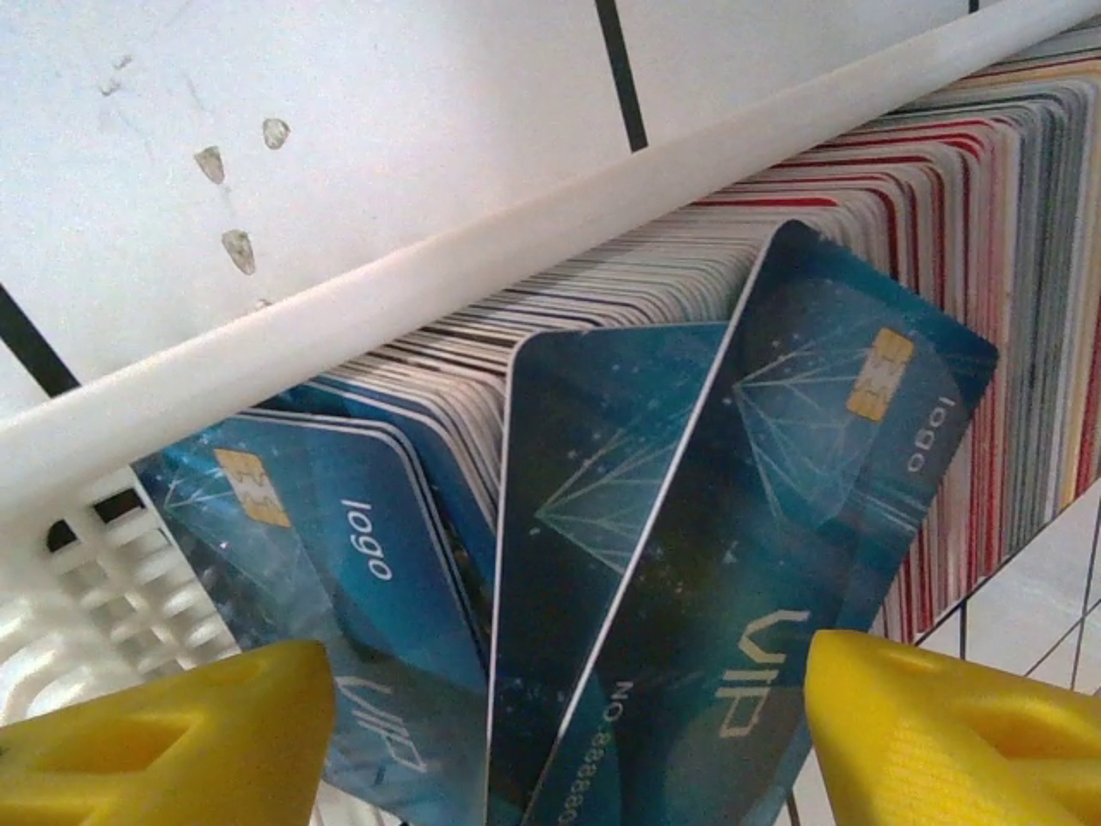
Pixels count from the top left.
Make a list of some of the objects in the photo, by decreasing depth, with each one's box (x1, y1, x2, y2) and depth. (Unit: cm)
white plastic basket: [0, 0, 1101, 724]; 10.0 cm
blue plastic card: [525, 222, 996, 826]; 8.3 cm
blue plastic card: [489, 324, 726, 823]; 6.7 cm

